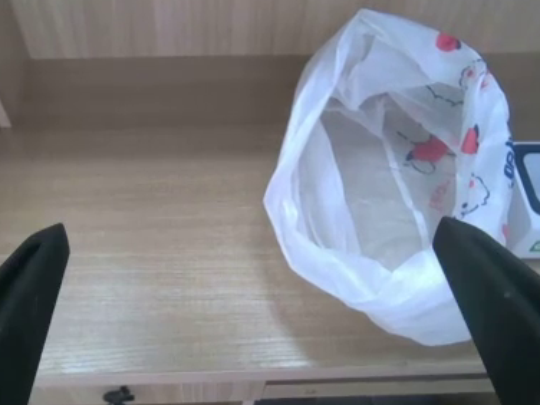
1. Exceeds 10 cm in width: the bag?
yep
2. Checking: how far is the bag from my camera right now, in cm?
around 53.2 cm
